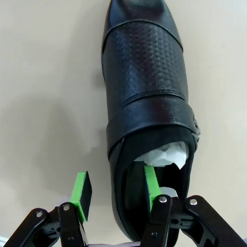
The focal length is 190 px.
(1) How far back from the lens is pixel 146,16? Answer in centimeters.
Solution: ~15 cm
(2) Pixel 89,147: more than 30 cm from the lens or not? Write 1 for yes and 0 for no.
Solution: 0
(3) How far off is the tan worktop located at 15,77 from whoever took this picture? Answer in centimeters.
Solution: ~19 cm
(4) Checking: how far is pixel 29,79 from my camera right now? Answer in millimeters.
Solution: ~189 mm
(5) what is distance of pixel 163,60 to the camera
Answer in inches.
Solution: ~6 in
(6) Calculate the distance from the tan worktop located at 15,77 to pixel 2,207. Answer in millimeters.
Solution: ~184 mm
